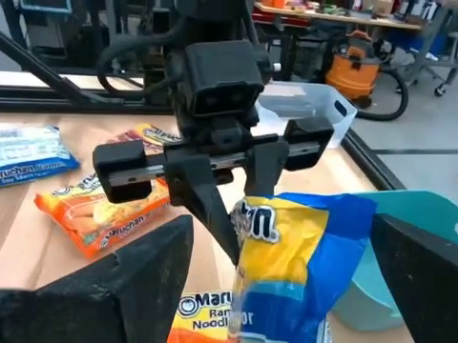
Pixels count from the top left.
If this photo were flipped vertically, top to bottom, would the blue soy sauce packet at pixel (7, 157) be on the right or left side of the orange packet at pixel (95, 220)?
left
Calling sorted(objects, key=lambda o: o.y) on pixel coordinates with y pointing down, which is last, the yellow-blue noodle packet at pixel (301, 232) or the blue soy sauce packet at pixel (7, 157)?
the yellow-blue noodle packet
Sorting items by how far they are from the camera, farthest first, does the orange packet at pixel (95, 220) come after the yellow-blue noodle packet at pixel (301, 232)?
no
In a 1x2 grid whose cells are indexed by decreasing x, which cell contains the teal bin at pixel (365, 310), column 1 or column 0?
column 0
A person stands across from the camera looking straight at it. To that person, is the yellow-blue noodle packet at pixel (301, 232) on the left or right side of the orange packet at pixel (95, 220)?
left
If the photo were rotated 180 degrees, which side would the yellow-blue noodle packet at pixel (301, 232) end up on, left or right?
left
